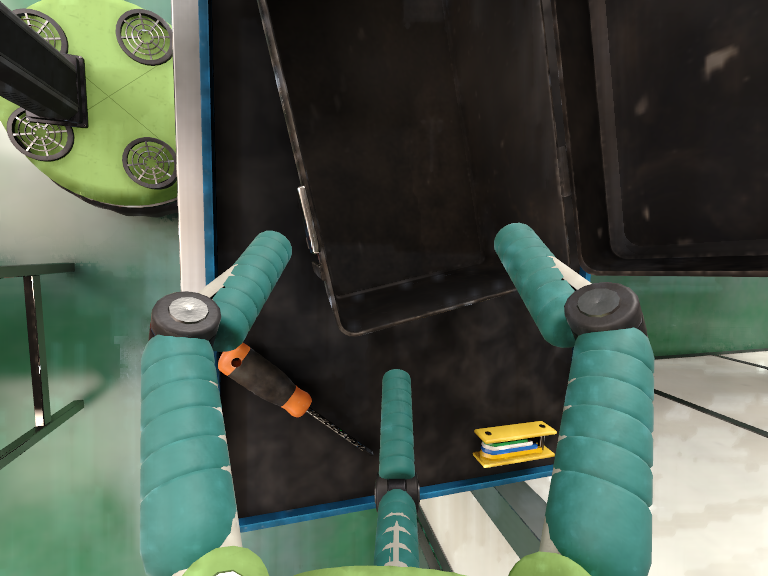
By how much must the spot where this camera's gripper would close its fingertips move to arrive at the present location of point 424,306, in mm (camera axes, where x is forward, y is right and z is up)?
(138, 29, -9)

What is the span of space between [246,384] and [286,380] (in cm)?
3.7

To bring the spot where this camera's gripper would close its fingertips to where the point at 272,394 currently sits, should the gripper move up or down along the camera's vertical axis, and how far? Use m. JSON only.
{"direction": "down", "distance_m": 0.098}

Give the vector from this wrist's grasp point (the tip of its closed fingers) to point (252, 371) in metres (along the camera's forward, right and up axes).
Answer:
(0.182, -0.129, -0.073)

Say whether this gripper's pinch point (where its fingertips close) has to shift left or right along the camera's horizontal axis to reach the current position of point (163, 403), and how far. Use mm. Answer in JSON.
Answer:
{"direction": "left", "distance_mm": 45}

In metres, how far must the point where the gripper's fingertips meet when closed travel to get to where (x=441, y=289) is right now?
0.19

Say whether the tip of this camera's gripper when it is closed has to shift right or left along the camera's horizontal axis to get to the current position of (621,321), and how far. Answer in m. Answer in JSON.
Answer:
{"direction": "right", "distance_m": 0.043}

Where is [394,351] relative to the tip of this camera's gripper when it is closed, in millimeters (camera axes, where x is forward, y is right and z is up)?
(251, 8, -67)

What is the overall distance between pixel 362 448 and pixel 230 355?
7.15 inches

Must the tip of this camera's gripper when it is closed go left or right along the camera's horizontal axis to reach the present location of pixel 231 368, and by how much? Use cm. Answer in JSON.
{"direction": "left", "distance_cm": 14.6}

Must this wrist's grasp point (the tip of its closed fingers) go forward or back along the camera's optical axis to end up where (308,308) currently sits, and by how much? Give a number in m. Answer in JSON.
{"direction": "forward", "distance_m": 0.220}

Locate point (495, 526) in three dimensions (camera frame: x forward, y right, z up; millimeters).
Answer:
(754, 257, -550)

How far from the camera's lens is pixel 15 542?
1.12m

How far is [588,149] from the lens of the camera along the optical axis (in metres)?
0.27

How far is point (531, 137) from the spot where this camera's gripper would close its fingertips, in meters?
0.24

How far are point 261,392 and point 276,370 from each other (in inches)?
0.95

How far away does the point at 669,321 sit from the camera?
6.011 feet

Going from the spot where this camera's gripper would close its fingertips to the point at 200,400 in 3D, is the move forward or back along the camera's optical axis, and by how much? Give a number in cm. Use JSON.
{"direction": "back", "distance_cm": 6.6}

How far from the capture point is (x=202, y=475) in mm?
55

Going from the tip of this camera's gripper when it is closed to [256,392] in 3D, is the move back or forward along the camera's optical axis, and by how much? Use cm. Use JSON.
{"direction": "forward", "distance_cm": 18.7}
